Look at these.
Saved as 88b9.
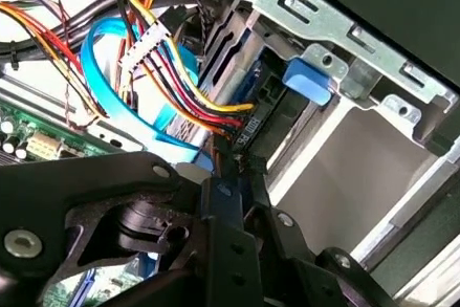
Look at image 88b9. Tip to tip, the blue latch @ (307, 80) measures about 0.8 inches.
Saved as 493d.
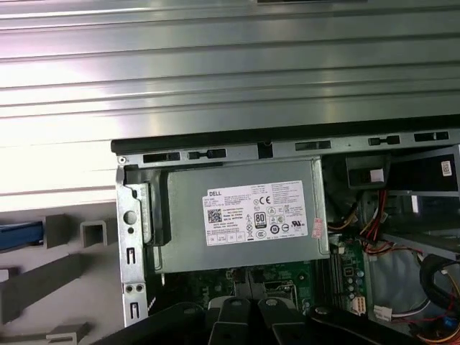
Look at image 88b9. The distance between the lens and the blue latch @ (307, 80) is 5.6 inches.
